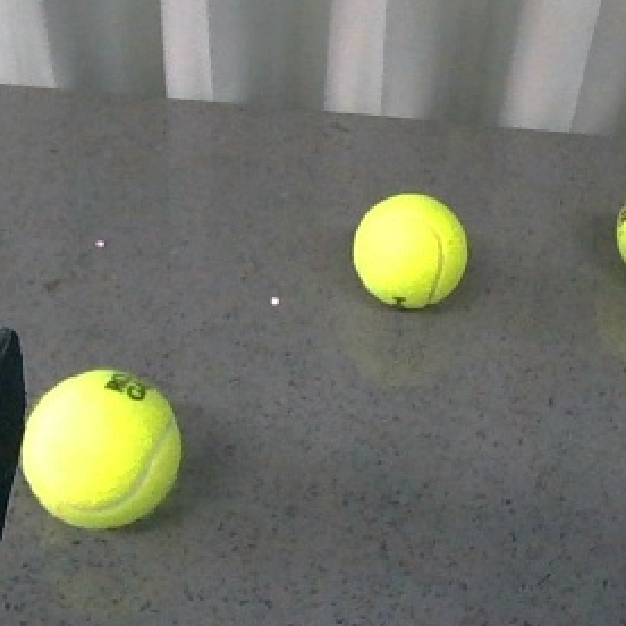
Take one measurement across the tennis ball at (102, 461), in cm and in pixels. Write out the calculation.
Actual size ~ 6.6 cm
Opposite edges: (102, 368), (102, 529)
Size in pixels = 529 - 368 = 161 px
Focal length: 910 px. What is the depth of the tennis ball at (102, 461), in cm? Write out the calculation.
Distance from the camera = focal length * actual size / size in pixels = 910 * 6.6 / 161 = 37.3 cm
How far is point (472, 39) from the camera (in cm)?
72.2
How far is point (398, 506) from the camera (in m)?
0.41
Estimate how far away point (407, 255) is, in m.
0.51
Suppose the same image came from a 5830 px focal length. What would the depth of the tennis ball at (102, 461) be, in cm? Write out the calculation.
Distance from the camera = focal length * actual size / size in pixels = 5830 * 6.6 / 161 = 239.0 cm
